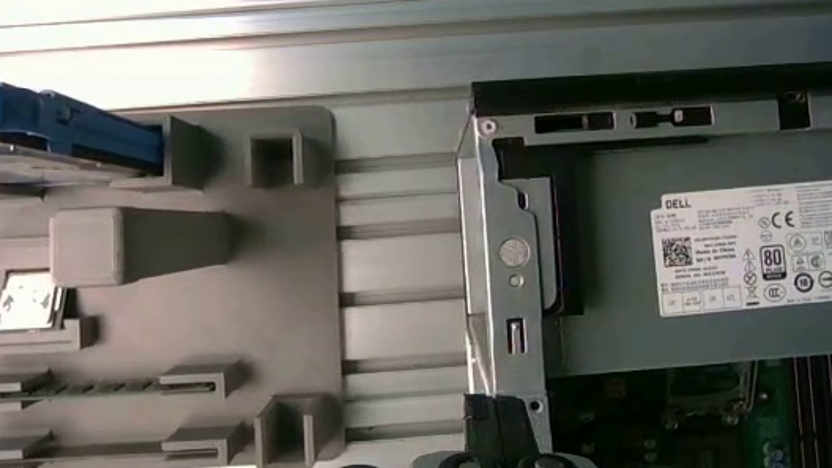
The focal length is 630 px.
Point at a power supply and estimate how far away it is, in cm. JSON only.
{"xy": [724, 256], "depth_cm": 21.8}
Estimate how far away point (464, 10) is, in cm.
37.9
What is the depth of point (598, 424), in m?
0.348
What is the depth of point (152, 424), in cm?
35.9
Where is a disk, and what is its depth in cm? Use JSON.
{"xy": [66, 122], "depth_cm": 24.5}
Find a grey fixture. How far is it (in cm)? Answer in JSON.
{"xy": [189, 303], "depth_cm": 36.3}
